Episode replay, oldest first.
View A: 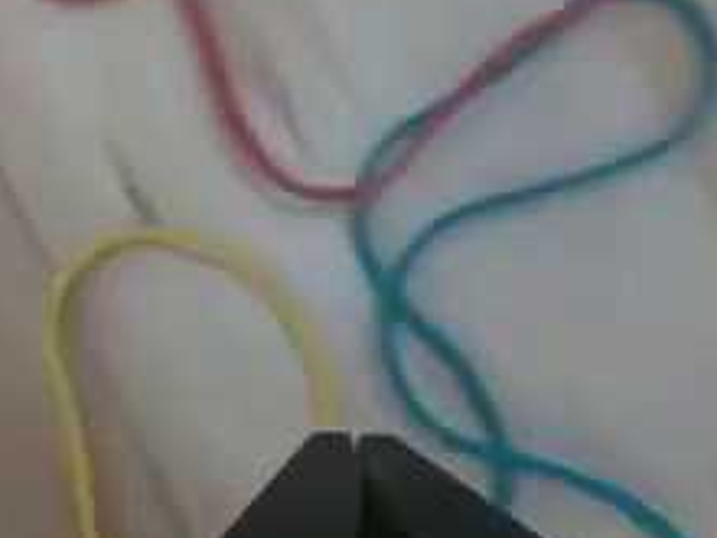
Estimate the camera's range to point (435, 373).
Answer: About 16.2 cm
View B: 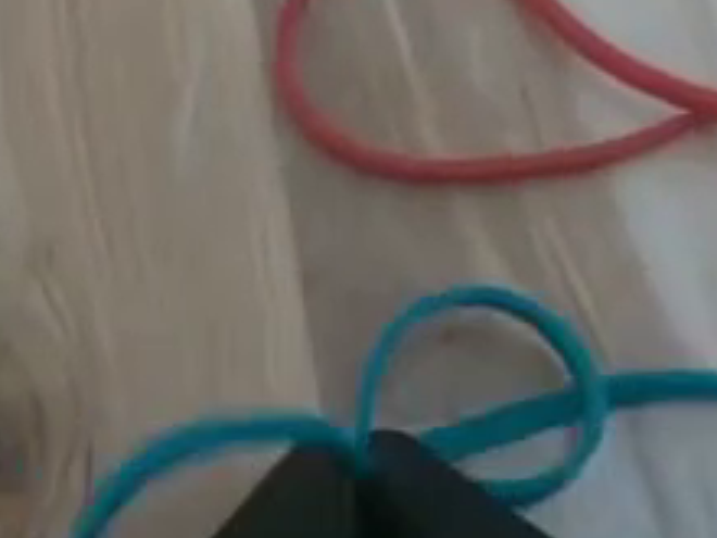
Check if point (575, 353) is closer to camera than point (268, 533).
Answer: No
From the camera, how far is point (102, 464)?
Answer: About 9.7 cm
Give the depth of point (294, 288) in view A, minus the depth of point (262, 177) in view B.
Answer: 5.3 cm
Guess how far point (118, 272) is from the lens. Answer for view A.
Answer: About 15.5 cm
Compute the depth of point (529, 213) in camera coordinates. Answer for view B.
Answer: About 10.7 cm
